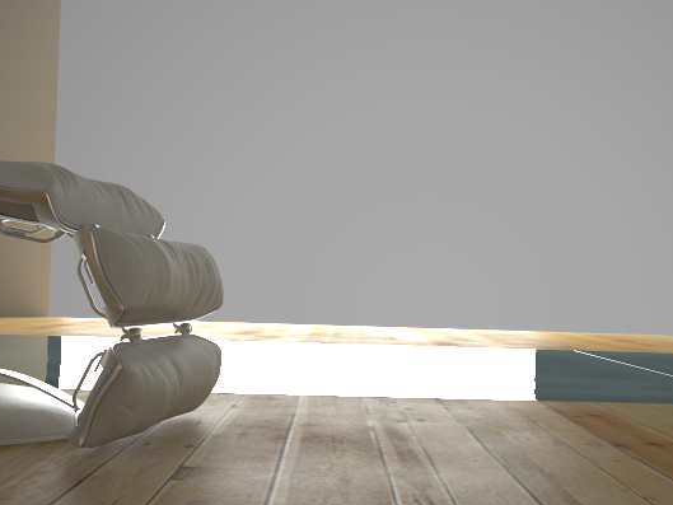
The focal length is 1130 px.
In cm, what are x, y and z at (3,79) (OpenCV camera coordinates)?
(-216, -112, 755)

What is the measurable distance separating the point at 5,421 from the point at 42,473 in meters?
0.30

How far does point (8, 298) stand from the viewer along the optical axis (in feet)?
24.6

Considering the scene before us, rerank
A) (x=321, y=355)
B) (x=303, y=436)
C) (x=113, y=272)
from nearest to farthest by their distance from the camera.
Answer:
(x=113, y=272)
(x=303, y=436)
(x=321, y=355)

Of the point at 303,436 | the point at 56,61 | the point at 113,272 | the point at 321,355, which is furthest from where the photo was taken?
the point at 56,61

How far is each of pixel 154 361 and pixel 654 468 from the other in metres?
0.71

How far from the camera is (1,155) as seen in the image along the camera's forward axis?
7530 millimetres

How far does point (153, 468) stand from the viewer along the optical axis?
1.41m

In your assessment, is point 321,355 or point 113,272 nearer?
point 113,272

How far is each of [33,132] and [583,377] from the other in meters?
5.21

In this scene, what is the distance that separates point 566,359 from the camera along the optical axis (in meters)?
4.13

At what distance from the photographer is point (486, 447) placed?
167 centimetres

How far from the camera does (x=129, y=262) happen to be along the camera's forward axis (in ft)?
4.94

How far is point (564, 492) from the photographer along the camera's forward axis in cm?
129

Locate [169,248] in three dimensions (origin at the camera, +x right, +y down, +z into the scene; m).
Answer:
(-0.25, -0.01, 1.72)

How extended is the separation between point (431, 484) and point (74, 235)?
0.58 meters

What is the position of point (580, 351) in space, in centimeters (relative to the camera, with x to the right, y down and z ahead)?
(105, 42, 476)

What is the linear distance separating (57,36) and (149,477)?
21.7ft

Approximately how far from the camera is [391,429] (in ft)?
6.13

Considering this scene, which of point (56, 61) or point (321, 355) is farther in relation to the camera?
point (56, 61)

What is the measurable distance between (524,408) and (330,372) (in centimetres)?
98

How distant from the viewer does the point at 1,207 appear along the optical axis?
155cm
